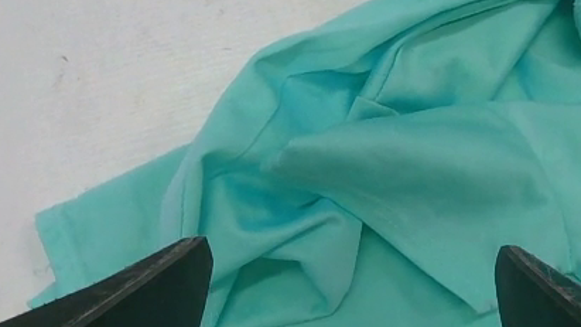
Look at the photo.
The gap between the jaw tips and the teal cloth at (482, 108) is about 17cm.
